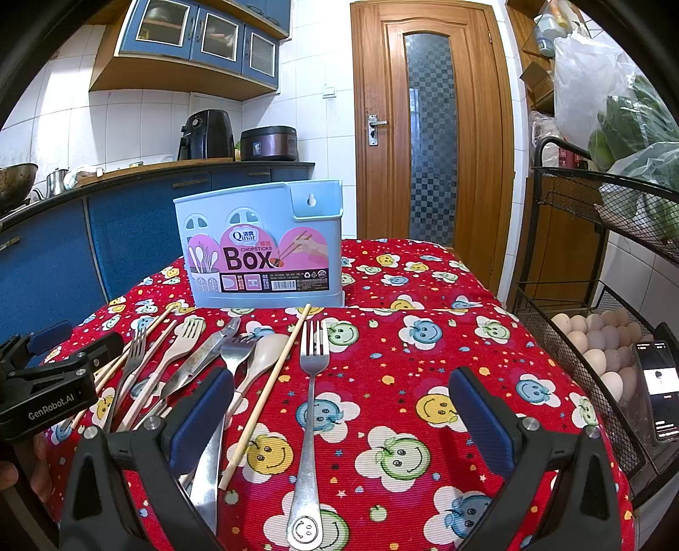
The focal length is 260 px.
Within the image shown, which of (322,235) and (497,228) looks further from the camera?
(497,228)

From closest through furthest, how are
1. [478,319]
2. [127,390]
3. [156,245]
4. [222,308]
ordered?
1. [127,390]
2. [478,319]
3. [222,308]
4. [156,245]

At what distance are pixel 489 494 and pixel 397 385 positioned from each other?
0.317 ft

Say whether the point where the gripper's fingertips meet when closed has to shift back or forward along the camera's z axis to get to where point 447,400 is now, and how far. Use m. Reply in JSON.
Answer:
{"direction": "forward", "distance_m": 0.019}

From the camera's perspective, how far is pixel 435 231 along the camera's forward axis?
1334 millimetres

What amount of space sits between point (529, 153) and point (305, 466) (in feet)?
4.753

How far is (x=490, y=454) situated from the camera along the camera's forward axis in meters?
0.064

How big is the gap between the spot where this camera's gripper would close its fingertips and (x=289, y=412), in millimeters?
54

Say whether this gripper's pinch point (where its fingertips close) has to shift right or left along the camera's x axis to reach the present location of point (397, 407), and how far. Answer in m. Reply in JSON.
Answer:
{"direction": "right", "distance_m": 0.035}

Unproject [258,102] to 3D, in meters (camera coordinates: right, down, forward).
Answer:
(-0.538, -1.257, 1.300)

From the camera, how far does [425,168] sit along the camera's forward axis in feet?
3.951

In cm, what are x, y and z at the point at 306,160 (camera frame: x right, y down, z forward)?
(-20.2, -80.5, 140.1)

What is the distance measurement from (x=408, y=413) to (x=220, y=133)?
4.062 ft

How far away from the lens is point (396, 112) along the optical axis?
3.624ft

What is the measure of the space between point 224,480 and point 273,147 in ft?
4.483

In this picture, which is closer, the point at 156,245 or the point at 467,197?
the point at 156,245

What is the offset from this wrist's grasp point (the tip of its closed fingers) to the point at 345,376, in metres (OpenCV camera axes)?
(0.002, 0.022, 0.051)

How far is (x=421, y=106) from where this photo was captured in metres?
1.053

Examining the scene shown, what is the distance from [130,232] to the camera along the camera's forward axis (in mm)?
517

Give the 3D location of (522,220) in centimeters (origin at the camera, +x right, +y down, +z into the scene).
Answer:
(97.5, -39.7, 110.7)

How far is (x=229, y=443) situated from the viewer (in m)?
0.126

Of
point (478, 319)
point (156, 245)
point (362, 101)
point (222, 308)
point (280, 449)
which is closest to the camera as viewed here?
point (280, 449)

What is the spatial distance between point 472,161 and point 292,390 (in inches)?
55.01

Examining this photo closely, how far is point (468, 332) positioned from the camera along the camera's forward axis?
0.701ft

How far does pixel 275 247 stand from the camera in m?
0.248

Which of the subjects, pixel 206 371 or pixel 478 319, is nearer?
pixel 206 371

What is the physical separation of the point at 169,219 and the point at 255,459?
30.23 inches
